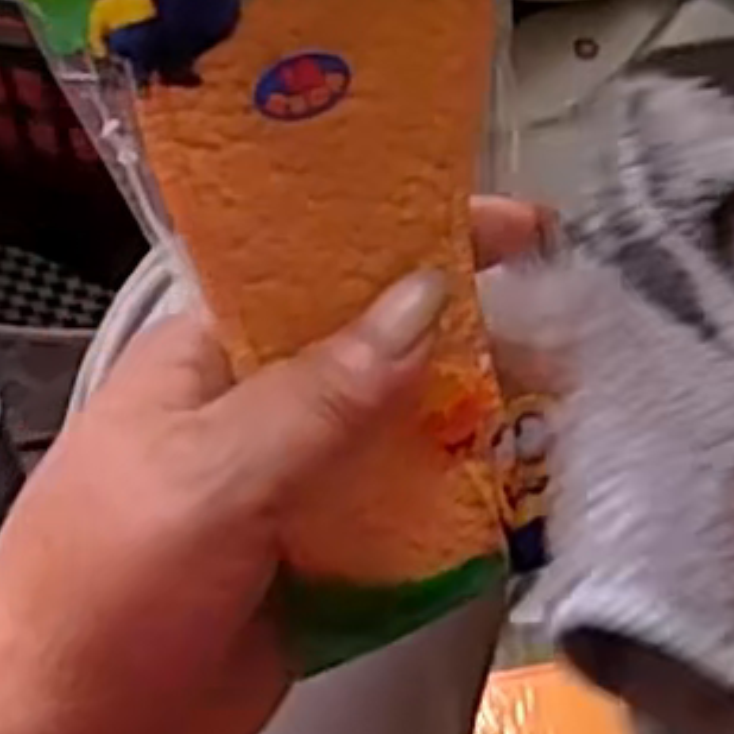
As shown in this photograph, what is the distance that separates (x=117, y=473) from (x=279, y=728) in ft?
0.511

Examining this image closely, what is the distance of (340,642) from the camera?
31.7cm

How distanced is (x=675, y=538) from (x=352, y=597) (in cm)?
8.8

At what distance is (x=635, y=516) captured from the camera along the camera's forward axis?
24.4 centimetres

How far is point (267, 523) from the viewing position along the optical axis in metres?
0.270

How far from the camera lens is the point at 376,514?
0.307m

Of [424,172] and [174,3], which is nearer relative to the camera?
[174,3]

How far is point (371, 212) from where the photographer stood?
287 mm

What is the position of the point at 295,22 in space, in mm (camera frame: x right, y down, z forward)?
(-13, -61, 265)

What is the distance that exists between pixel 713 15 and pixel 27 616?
75.3cm

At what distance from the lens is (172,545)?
0.860ft

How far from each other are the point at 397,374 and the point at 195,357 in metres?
0.038

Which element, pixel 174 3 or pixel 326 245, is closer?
pixel 174 3

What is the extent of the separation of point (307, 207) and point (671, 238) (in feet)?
0.251

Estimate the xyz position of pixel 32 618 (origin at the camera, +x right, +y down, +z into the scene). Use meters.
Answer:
(-0.059, 0.044, 0.272)

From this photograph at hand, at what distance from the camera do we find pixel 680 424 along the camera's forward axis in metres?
0.263

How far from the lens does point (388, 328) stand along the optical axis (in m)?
0.286

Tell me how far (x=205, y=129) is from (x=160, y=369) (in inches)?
1.93

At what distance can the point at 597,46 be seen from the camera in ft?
3.096

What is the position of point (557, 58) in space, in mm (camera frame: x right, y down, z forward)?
(118, -192, 939)
